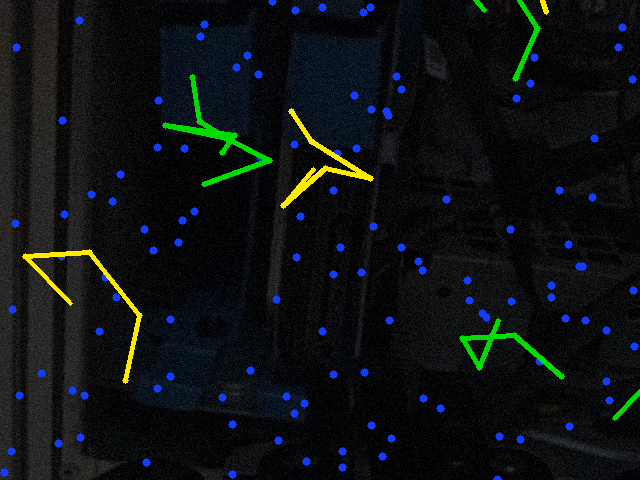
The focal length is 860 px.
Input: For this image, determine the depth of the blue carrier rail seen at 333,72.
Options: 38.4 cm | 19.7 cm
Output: 19.7 cm
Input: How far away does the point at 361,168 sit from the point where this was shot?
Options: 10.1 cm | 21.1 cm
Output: 21.1 cm
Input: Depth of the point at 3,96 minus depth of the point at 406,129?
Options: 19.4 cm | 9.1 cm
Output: 9.1 cm
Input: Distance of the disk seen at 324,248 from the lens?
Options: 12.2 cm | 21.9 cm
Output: 21.9 cm
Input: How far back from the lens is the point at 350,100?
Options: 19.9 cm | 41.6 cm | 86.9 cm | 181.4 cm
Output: 19.9 cm
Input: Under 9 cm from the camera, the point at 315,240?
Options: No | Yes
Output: No
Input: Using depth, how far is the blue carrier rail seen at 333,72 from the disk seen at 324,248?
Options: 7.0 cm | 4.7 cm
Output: 4.7 cm
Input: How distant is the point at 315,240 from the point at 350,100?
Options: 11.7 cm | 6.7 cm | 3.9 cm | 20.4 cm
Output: 3.9 cm
